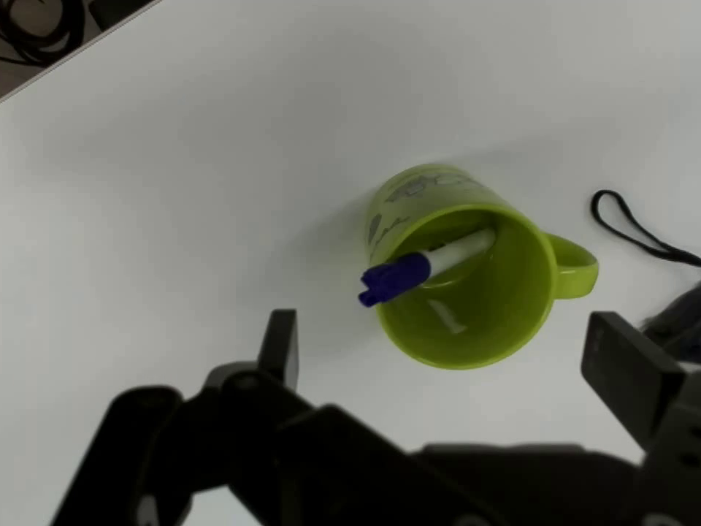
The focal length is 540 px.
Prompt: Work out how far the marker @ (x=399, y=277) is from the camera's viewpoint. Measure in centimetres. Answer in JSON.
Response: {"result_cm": 23}

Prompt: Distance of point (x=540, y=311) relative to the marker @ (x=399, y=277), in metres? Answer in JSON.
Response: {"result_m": 0.08}

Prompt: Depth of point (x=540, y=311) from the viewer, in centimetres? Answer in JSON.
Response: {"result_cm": 26}

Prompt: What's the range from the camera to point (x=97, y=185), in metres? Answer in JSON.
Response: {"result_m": 0.32}

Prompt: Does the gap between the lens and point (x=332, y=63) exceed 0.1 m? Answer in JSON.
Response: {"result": true}

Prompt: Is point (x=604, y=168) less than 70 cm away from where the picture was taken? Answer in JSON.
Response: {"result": true}

